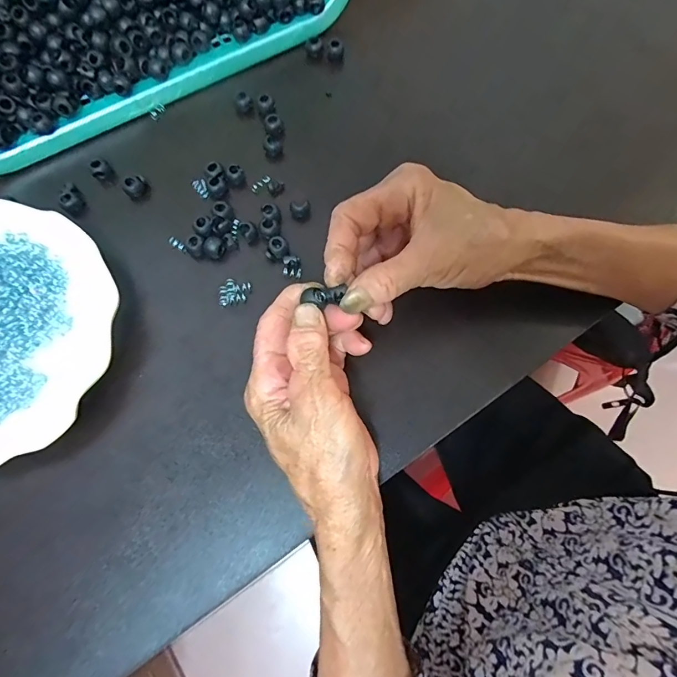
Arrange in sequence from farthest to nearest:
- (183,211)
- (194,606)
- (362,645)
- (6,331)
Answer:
(183,211) → (6,331) → (194,606) → (362,645)

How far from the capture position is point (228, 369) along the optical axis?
11.41 inches

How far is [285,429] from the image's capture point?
0.706 feet

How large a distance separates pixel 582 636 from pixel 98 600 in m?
0.297

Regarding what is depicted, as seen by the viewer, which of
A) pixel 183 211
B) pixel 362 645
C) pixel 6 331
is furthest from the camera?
pixel 183 211

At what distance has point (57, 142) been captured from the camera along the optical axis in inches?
12.96

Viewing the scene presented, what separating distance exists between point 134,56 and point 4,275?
0.650ft

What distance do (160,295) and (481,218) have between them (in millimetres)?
233

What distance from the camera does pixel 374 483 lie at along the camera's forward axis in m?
0.234

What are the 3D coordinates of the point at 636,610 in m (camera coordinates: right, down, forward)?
(0.170, 0.155, 0.233)

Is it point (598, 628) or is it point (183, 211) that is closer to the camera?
point (598, 628)

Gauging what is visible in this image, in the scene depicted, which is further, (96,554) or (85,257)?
(85,257)

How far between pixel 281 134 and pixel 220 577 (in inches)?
13.13

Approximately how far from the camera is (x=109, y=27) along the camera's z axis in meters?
0.324

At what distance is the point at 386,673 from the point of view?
0.760 ft

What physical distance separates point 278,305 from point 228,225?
0.107 m

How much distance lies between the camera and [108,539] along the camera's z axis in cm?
26.1

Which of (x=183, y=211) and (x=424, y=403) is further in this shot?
(x=183, y=211)

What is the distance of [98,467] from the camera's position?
0.273m

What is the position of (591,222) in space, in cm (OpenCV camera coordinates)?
(15.6, -7.1, 25.1)

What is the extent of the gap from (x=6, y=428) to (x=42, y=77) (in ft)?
0.861

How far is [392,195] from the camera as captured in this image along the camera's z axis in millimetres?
234

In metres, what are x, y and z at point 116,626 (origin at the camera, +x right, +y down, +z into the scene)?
(-0.133, 0.172, 0.244)
